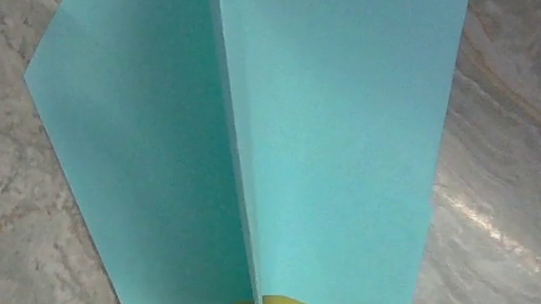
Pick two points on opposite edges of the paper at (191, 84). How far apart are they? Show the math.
Real span ≈ 10.0 cm
Edges: (34, 56), (441, 129)
Span in the image = √((441 - 34)² + (129 - 56)²) = 413 px
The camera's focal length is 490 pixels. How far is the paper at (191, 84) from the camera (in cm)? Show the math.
Distance = focal length · real span / span in the image = 490 · 10.0 / 413 = 11.9 cm
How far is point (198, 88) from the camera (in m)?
0.12
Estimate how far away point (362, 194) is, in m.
0.11
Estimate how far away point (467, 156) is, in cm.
12.2
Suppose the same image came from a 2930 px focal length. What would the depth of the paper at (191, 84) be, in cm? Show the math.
Distance = focal length · real span / span in the image = 2930 · 10.0 / 413 = 70.9 cm
